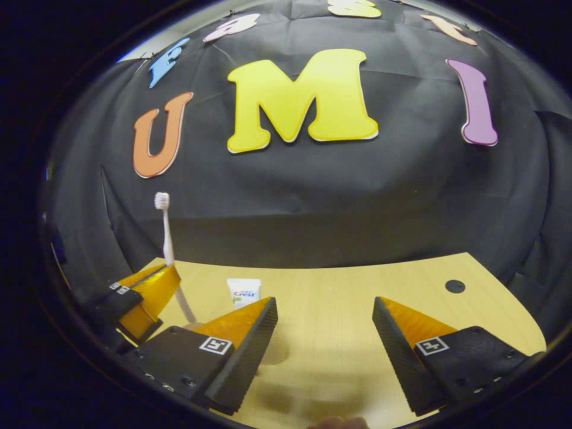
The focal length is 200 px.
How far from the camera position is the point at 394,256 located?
459 mm

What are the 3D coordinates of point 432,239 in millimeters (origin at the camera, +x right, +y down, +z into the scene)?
(389, 69, 417)

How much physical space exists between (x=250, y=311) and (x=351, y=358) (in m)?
0.243

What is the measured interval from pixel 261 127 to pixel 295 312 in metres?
0.471

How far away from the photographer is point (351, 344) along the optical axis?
9.81 inches

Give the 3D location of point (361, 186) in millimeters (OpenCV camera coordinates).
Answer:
(166, -75, 408)

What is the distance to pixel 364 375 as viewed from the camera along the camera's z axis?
17.7 centimetres

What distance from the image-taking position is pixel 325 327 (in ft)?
0.988

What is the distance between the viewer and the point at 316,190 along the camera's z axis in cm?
43.8

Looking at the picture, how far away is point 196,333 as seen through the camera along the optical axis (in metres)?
0.073

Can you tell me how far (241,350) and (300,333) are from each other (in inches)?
11.25

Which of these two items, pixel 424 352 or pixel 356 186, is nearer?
pixel 424 352

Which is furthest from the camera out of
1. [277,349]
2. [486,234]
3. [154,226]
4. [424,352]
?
[154,226]

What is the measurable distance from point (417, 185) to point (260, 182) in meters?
0.374

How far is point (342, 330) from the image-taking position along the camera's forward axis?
0.936 feet

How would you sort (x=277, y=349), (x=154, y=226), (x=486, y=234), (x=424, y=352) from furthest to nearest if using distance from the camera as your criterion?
1. (x=154, y=226)
2. (x=486, y=234)
3. (x=277, y=349)
4. (x=424, y=352)

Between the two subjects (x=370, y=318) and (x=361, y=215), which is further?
(x=361, y=215)

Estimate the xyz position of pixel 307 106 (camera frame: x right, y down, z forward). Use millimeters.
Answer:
(36, -275, 379)

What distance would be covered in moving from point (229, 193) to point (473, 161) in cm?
65.6

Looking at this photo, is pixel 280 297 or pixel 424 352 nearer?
pixel 424 352

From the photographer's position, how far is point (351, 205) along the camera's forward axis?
43.2 centimetres

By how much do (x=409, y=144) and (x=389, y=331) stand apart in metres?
0.427

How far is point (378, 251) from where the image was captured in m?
0.463
